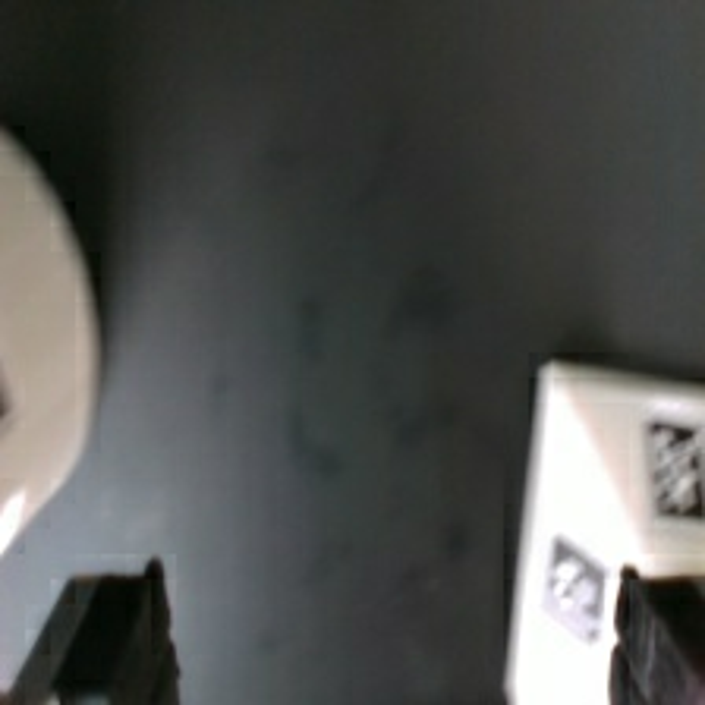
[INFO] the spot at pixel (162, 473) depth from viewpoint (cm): 19.2
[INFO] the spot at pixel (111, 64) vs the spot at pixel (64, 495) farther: spot at pixel (64, 495)
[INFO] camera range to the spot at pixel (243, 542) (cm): 19.8
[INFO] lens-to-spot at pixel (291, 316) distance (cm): 18.1
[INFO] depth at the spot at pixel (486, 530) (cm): 20.0
